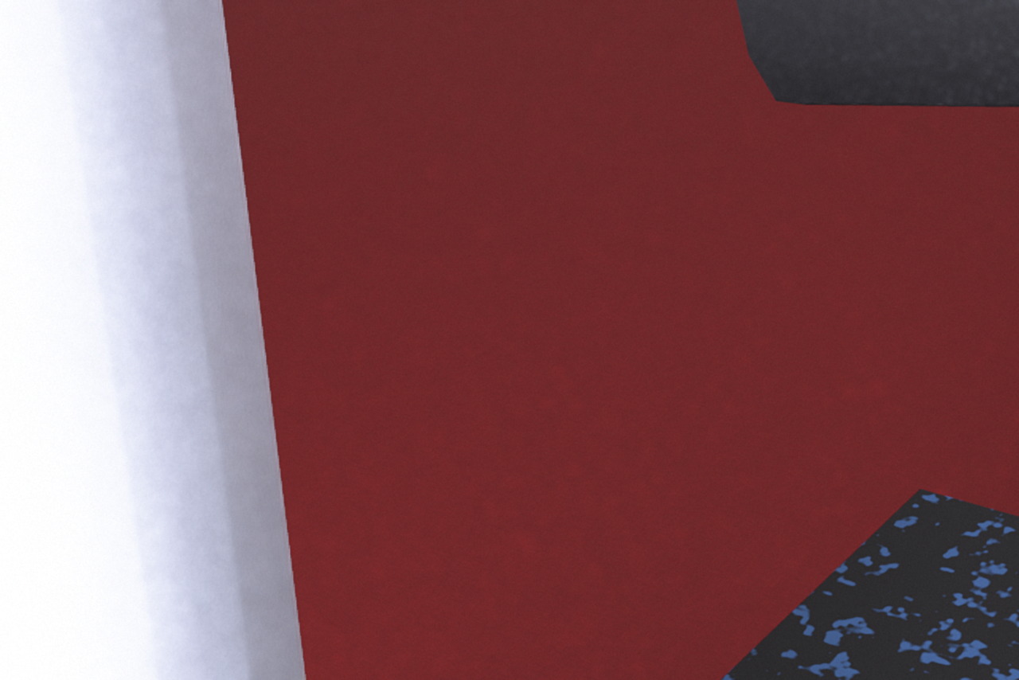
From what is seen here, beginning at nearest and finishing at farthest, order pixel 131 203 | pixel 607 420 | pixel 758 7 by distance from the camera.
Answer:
pixel 131 203 → pixel 758 7 → pixel 607 420

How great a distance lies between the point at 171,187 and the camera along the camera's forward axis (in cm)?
29.7

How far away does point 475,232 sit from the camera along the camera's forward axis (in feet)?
9.231

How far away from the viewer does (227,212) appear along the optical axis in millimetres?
312

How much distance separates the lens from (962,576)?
0.721 m

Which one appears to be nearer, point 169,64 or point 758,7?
point 169,64

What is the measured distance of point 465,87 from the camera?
3.379 m

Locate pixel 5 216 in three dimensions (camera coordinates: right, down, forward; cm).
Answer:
(-7.5, -1.8, 28.3)

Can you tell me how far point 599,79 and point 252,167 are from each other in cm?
62.2

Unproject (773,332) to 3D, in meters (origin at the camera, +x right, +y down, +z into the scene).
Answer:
(0.333, -0.010, 2.388)

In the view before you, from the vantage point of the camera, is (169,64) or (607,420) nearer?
(169,64)

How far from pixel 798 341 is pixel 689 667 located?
64.1 cm

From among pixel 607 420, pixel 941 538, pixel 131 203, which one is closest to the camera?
pixel 131 203

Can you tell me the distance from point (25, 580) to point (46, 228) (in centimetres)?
5.7

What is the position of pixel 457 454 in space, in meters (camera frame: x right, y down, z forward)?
(-0.062, 0.136, 2.257)

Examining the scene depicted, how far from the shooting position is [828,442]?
214.0cm

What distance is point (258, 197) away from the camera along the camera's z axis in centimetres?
308.7

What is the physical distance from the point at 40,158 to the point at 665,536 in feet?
5.843

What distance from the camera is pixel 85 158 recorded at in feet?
0.934

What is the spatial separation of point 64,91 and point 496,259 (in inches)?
96.11

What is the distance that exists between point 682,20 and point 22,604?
328.2 centimetres

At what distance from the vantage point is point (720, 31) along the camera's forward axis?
3406 mm

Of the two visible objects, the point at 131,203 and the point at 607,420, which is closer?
the point at 131,203
